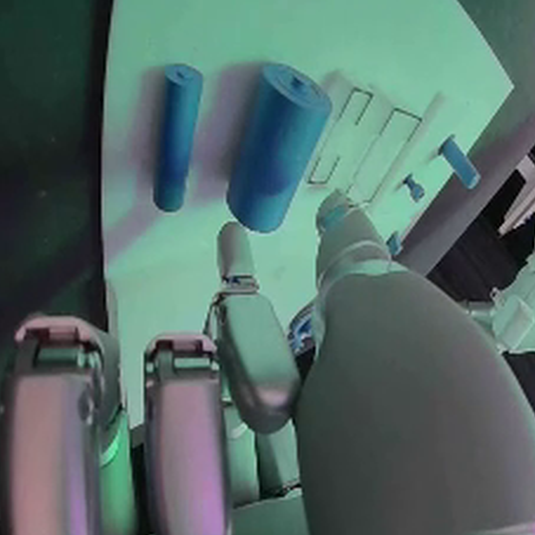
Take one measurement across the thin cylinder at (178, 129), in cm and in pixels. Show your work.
True size ≈ 5.0 cm
Edge pixels: (171, 211), (184, 66)
Size in pixels = √((184 − 171)² + (211 − 66)²) = 146 px
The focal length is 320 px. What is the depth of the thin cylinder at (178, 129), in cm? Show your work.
Distance from the camera = focal length × true size ÷ size in pixels = 320 × 5.0 ÷ 146 = 11.0 cm
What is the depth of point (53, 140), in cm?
8.9
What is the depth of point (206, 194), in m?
0.16
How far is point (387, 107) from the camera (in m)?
0.17
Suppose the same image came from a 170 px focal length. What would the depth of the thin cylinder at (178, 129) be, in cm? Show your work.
Distance from the camera = focal length × true size ÷ size in pixels = 170 × 5.0 ÷ 146 = 5.8 cm
